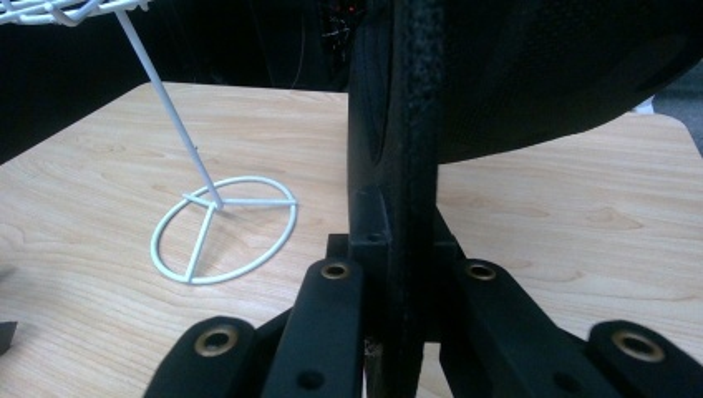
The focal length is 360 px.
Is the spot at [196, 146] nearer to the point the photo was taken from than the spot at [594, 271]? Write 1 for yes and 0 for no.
0
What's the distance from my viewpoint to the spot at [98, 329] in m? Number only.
0.28
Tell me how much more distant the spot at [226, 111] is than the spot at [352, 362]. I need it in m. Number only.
0.48
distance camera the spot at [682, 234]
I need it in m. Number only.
0.28
